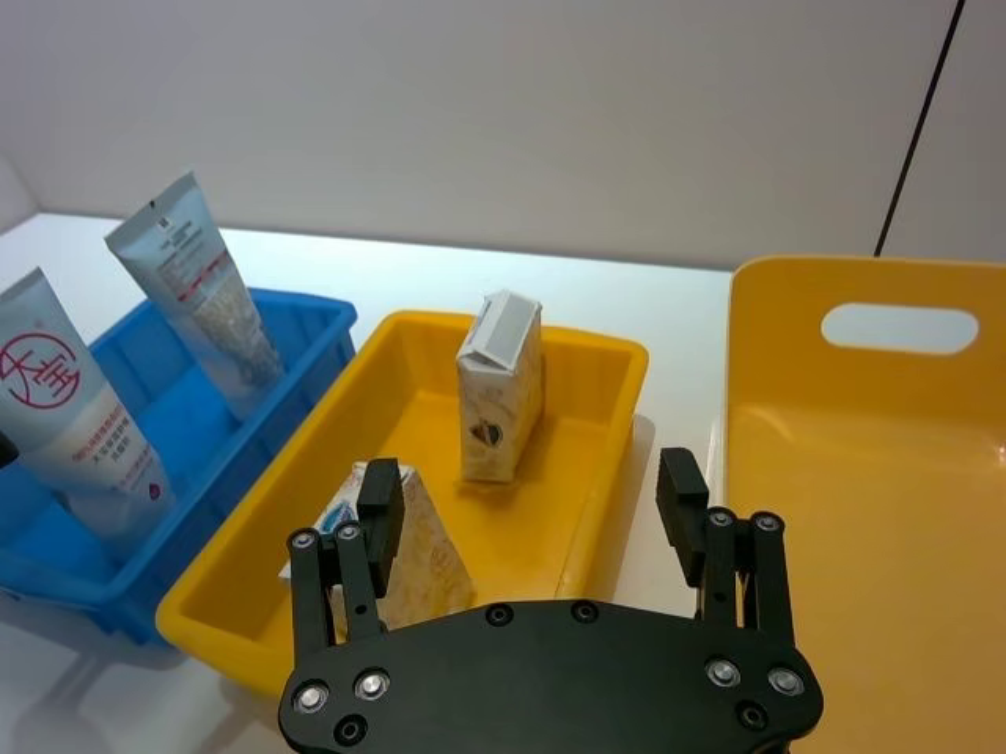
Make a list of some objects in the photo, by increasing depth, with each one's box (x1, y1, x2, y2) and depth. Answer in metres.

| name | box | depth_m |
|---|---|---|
| beige drink carton | [314, 462, 475, 638] | 0.290 |
| white squeeze tube | [0, 269, 174, 561] | 0.304 |
| beige drink carton | [456, 291, 544, 482] | 0.320 |
| white squeeze tube | [105, 173, 283, 419] | 0.357 |
| yellow plastic bin | [157, 313, 648, 697] | 0.360 |
| yellow plastic bin | [726, 259, 1006, 754] | 0.376 |
| blue plastic bin | [0, 291, 357, 642] | 0.439 |

